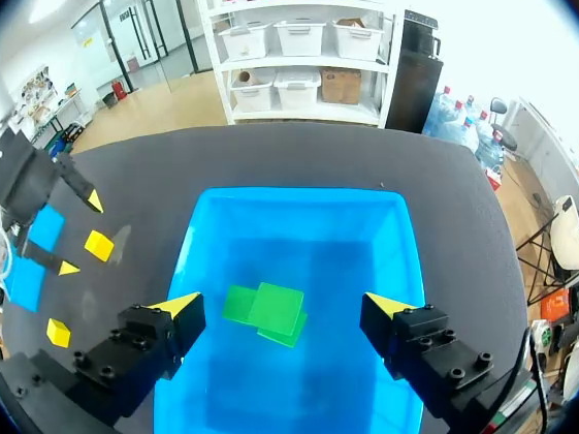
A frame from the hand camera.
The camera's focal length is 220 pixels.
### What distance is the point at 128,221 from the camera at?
The point at 128,221 sits about 10 in away.

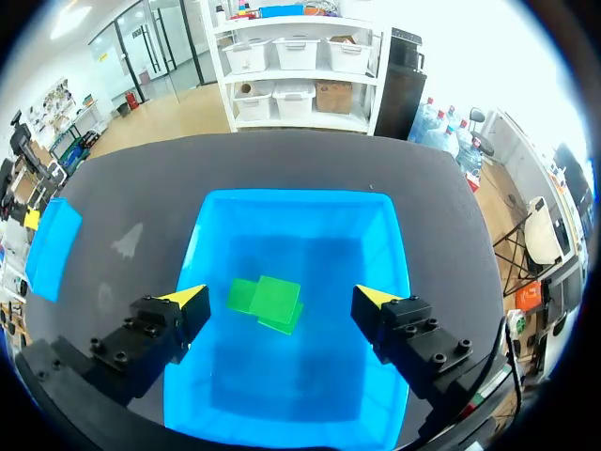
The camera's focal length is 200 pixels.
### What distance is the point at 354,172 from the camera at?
The point at 354,172 sits about 11 in away.

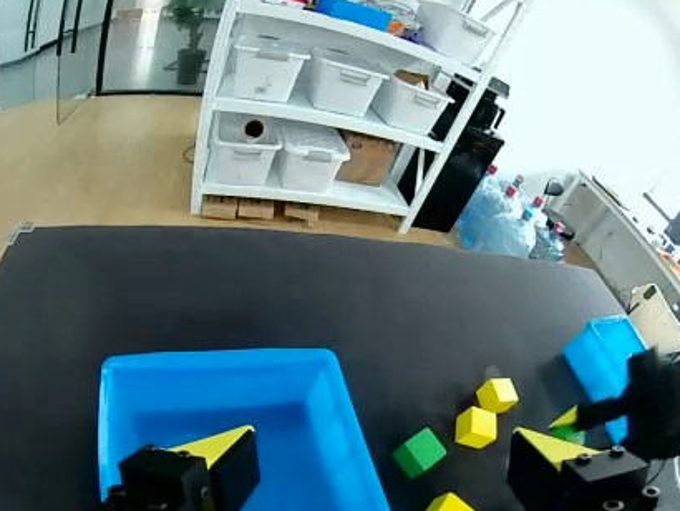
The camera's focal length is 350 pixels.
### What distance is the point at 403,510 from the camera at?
The point at 403,510 sits about 9 in away.

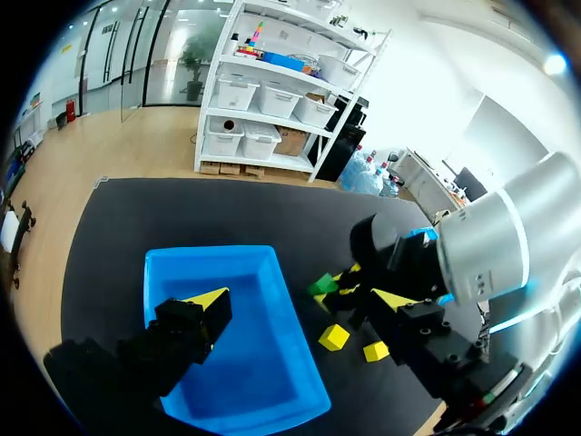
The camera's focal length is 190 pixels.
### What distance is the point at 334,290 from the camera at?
The point at 334,290 sits about 11 in away.

